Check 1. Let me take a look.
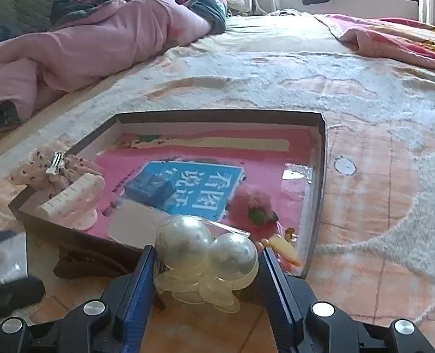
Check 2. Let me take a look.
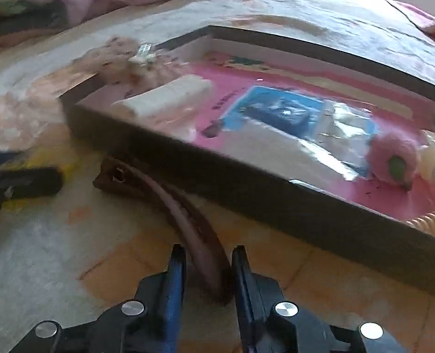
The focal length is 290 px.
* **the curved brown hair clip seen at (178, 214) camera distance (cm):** 13
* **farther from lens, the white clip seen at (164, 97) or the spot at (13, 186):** white clip seen at (164, 97)
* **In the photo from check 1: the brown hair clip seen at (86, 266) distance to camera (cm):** 20
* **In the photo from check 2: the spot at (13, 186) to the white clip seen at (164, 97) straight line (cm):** 11
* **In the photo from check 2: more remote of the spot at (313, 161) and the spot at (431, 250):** spot at (313, 161)
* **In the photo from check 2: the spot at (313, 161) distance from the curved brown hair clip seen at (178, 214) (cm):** 8
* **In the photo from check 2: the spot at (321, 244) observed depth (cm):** 13
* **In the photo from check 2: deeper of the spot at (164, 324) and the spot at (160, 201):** spot at (160, 201)
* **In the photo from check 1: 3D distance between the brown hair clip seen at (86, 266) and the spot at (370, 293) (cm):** 21
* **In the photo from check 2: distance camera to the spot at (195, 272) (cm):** 13
